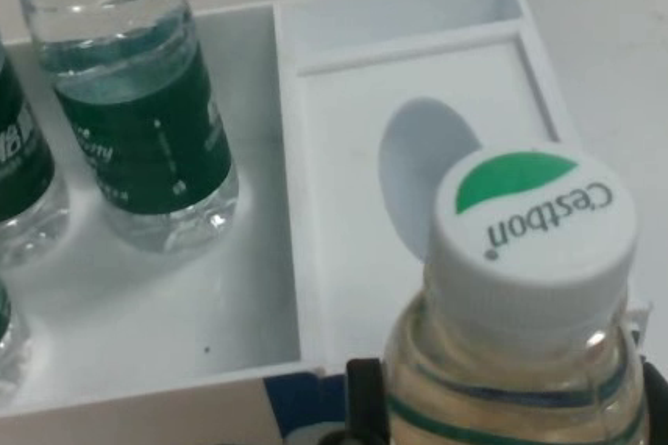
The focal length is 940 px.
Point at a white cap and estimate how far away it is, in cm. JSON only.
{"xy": [534, 224], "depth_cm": 14.6}
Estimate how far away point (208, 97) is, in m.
0.389
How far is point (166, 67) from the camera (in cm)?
35.7
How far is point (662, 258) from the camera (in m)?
0.400
